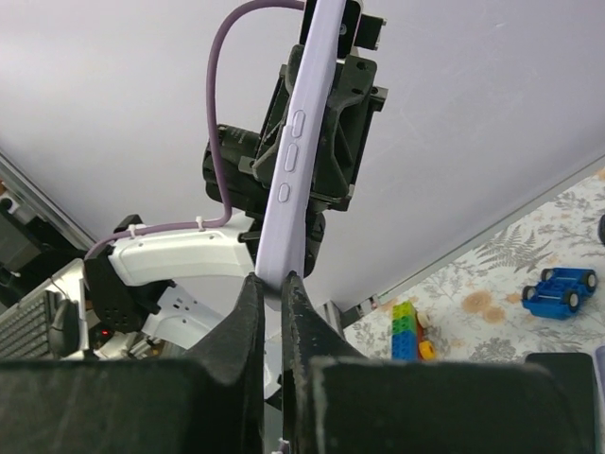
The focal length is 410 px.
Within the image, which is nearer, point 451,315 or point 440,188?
point 451,315

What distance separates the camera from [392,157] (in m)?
0.777

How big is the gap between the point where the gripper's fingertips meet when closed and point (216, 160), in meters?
0.227

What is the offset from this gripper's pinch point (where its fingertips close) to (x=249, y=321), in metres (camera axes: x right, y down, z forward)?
(-0.003, 0.003, -0.051)

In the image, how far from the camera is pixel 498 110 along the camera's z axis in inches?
29.75

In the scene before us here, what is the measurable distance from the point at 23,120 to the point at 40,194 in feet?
0.445

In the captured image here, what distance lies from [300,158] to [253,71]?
23.46 inches

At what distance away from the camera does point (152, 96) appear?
27.48 inches

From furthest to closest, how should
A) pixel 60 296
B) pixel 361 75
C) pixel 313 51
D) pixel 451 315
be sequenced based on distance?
1. pixel 60 296
2. pixel 451 315
3. pixel 361 75
4. pixel 313 51

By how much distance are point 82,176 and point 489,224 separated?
0.789 meters

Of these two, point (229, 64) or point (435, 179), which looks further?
point (435, 179)

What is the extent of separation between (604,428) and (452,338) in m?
0.218

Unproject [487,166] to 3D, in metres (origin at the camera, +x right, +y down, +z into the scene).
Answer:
(0.350, -0.114, 0.798)

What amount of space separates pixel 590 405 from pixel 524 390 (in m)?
0.523

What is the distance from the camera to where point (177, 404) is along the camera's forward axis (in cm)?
3.1

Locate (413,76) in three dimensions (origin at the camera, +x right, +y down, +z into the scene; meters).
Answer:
(0.190, -0.260, 0.719)

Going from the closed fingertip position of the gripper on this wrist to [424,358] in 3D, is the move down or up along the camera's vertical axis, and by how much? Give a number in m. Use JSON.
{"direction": "down", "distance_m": 0.171}

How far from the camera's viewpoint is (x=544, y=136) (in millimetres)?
782

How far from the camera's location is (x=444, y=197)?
81.8 cm

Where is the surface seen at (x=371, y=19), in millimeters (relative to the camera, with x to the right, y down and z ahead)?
(51, -154, 308)

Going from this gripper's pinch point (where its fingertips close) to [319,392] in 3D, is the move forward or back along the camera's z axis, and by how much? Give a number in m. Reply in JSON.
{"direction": "back", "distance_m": 0.114}

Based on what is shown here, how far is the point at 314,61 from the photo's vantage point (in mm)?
165

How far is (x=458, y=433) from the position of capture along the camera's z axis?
0.100 ft

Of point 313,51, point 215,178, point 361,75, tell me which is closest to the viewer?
point 313,51

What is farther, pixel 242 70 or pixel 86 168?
pixel 86 168

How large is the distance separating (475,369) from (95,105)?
79.6cm

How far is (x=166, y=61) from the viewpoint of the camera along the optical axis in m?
0.677
